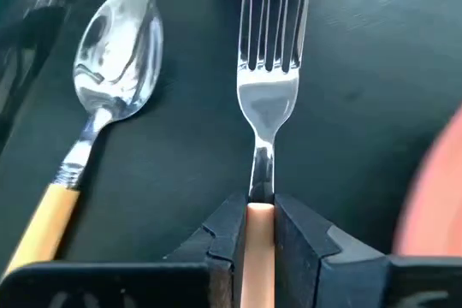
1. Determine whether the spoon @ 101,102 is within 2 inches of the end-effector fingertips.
No
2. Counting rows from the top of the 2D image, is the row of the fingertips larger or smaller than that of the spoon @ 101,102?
Larger
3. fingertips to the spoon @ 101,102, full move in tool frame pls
Left by 2.9 inches / up by 1.3 inches / forward by 1.6 inches
